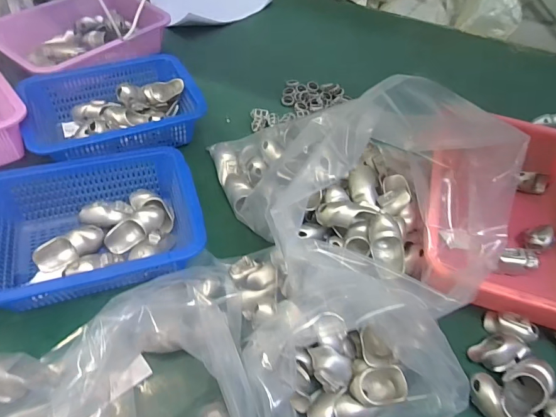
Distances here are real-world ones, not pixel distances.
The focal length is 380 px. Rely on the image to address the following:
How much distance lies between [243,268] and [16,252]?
0.972 feet

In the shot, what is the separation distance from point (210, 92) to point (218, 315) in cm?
53.4

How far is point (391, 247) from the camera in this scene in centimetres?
48.4

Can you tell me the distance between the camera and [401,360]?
0.391 m

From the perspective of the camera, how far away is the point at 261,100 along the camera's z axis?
0.765 metres

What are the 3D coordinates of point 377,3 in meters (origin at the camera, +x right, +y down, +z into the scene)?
(0.421, -0.865, 1.609)

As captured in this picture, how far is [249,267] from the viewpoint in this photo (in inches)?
19.01

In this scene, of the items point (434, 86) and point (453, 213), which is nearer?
point (434, 86)

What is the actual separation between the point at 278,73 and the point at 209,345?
69.3 cm

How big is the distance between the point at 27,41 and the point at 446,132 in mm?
786

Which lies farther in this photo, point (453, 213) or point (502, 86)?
point (502, 86)

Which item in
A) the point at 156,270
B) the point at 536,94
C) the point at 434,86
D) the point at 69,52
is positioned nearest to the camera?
the point at 434,86

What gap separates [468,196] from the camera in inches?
17.67

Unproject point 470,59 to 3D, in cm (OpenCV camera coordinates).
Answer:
(51.7, -40.1, 102.7)

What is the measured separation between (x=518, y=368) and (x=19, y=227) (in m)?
0.650

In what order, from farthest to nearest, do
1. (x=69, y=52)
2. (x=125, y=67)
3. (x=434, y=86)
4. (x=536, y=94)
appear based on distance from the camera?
(x=536, y=94), (x=69, y=52), (x=125, y=67), (x=434, y=86)

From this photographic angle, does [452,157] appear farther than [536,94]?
No

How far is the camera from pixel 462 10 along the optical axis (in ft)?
4.991

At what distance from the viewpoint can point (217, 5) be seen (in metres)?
0.950

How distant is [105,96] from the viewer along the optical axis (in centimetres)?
67.9

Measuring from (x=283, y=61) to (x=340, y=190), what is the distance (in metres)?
0.501

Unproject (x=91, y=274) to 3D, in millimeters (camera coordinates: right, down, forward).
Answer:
(-226, 80, 461)

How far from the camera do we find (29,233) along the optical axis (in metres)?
0.518
